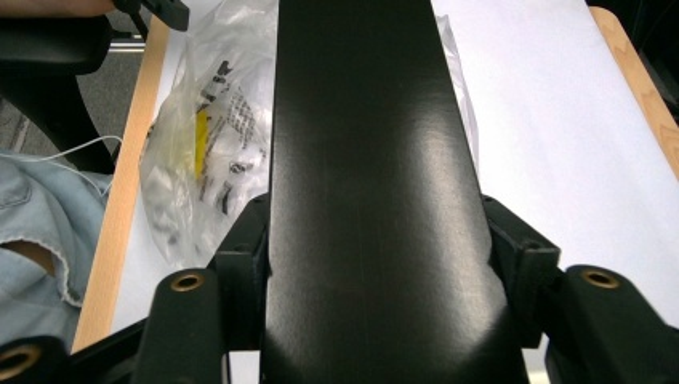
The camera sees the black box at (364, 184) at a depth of 90 mm.
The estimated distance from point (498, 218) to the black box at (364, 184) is 34 mm.
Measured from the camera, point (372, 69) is 119 mm away.
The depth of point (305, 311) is 75 mm.
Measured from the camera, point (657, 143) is 380 mm away.
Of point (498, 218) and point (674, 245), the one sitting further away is point (674, 245).
